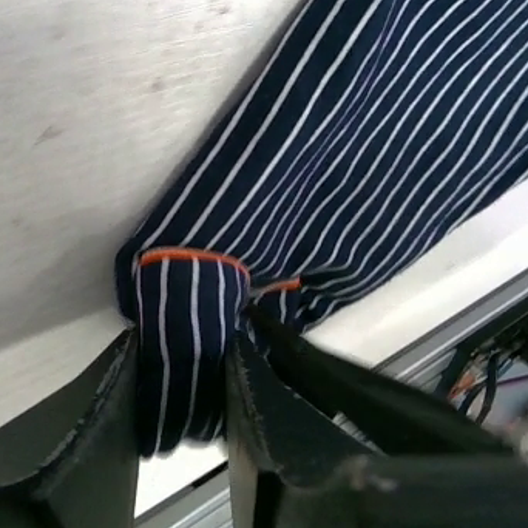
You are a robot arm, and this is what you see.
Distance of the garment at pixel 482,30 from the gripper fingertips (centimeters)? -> 12 cm
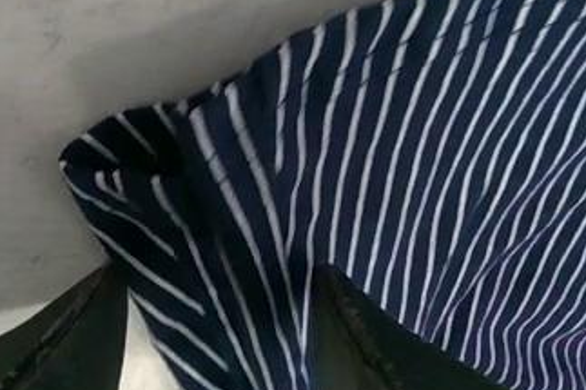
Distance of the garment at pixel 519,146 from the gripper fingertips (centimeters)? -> 7 cm
